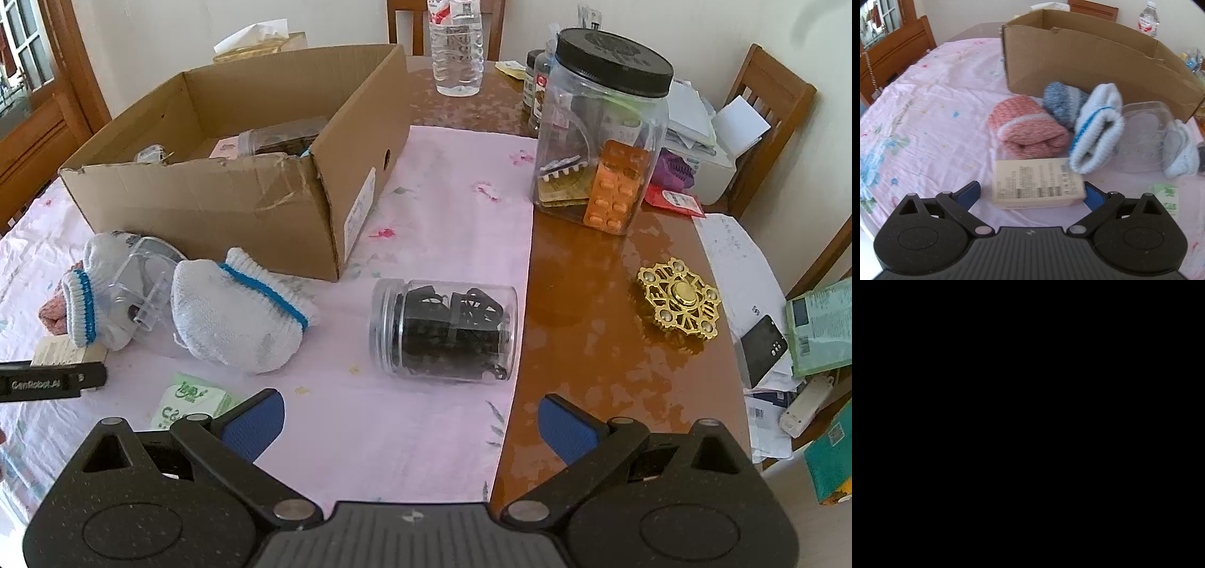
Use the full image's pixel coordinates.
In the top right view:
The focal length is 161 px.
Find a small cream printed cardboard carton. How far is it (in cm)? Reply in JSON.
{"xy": [1038, 183], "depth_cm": 13.1}
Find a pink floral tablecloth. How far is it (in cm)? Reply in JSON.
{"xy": [925, 108], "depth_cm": 21.8}
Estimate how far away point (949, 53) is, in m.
0.341
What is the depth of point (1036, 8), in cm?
37.1
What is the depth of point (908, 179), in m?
0.149
